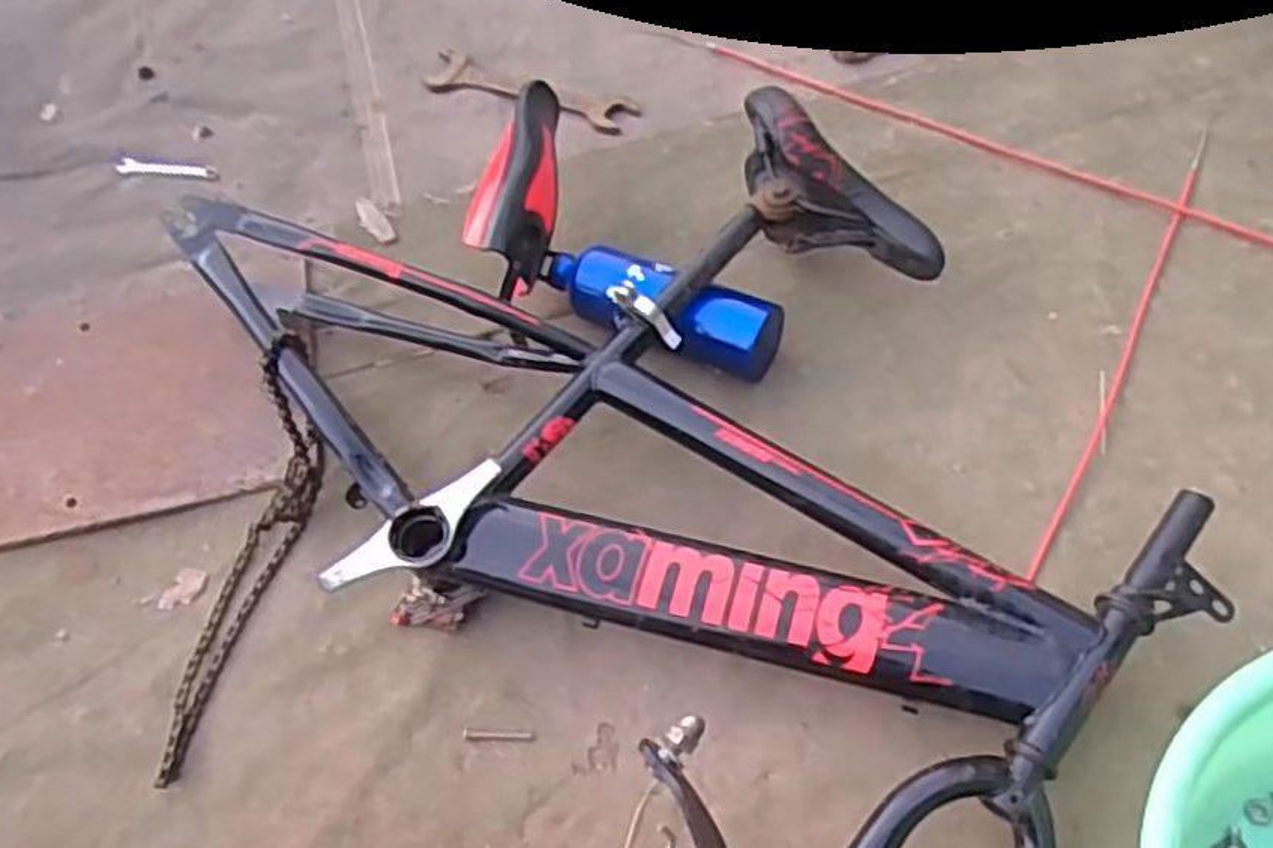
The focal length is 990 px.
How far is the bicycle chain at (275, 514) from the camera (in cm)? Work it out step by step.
Edges: (290, 332), (173, 781)
Real span across the line of sight ≈ 37.5 cm
Span in the image = sqrt((290 - 173)^2 + (781 - 332)^2) = 464 px
Depth = focal length * real span / span in the image = 990 * 37.5 / 464 = 80.0 cm
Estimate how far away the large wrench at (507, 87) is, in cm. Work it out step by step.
Edges: (438, 67), (638, 116)
Real span across the line of sight ≈ 22.5 cm
Span in the image = sqrt((638 - 438)^2 + (116 - 67)^2) = 206 px
Depth = focal length * real span / span in the image = 990 * 22.5 / 206 = 108.1 cm
